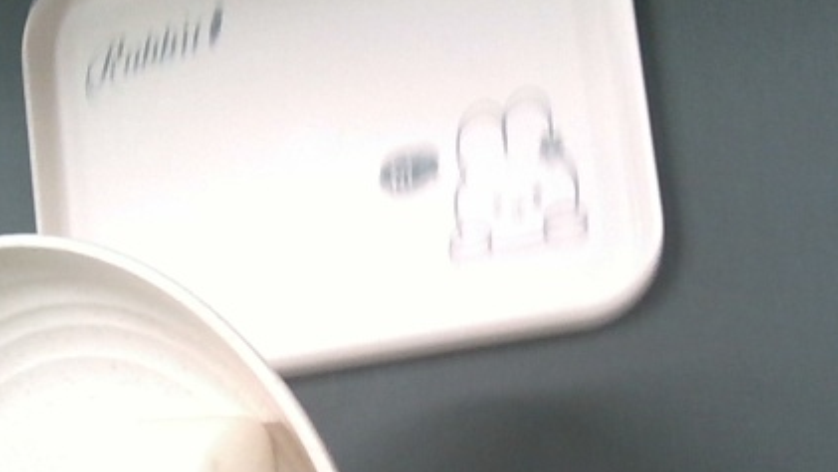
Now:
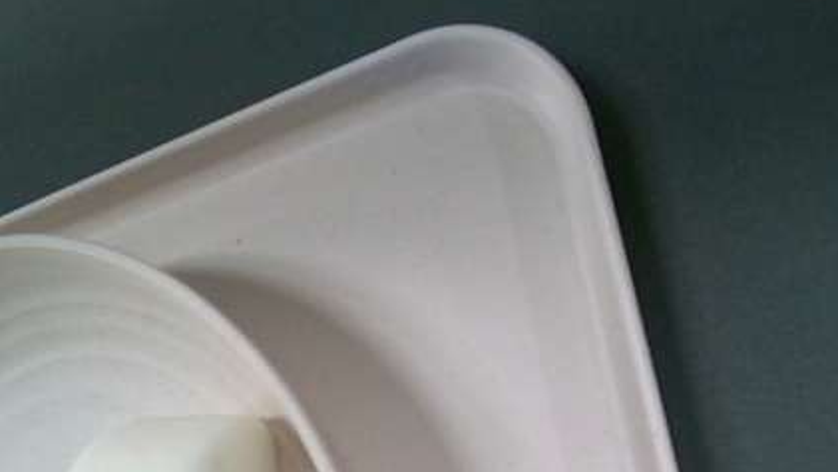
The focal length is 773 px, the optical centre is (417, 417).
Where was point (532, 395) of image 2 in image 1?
[558, 10]
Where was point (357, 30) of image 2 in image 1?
out of view
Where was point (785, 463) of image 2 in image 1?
[685, 42]
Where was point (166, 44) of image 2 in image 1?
out of view
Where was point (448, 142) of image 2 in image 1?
out of view
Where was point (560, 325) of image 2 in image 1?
out of view
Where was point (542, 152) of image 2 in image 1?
out of view
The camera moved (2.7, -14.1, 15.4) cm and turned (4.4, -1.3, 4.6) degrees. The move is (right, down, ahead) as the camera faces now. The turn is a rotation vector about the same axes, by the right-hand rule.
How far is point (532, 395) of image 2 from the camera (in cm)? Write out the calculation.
Same point in image 1: (558, 10)
Lens distortion: small
Corrected for the turn = (558, 10) rotated by (-4.4, 1.3, -4.6) degrees = (541, 71)
Disparity in y = 71 - 395 = -324 px
Pixels from centre = 71 - 417 = -346 px
Depth = (focal length * move down - pixels from centre * move ahead) / disparity = (773 * (-14.1) - (-346) * 15.4) / (-324) = (-10899.3 - (-5328.4)) / (-324) = -5570.9 / (-324) = 17.2 cm
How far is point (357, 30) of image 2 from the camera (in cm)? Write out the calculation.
Same point in image 1: out of view, so can't triangulate
Depth: about 19.6 cm
